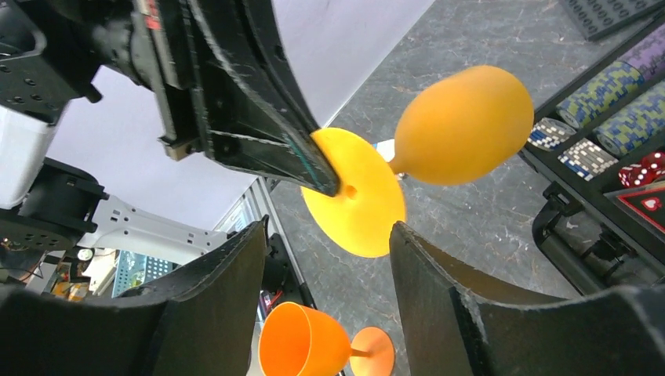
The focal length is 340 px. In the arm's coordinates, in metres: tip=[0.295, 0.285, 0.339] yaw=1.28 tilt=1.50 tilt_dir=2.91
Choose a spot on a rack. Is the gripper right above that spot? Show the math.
Rack: pixel (573, 195)
Where the gripper would land: (526, 335)
Error right in the picture: about 0.091 m
Error up in the picture: about 0.114 m
Picture right, in the arm's axes = (cos(yaw), sin(yaw)) = (cos(1.28), sin(1.28)) = (0.287, 0.958)
Picture up, in the arm's axes = (-sin(yaw), cos(yaw)) = (-0.958, 0.287)
Move = error right * picture right + error up * picture up = 0.091 * (0.287, 0.958) + 0.114 * (-0.958, 0.287) = (-0.083, 0.120) m
New position = tip + move = (0.295, 0.285) + (-0.083, 0.120) = (0.212, 0.405) m
Length of the move = sqrt((-0.083)^2 + 0.120^2) = 0.146 m
Lined up (within 0.02 m)? 0.146 >= 0.02, so no
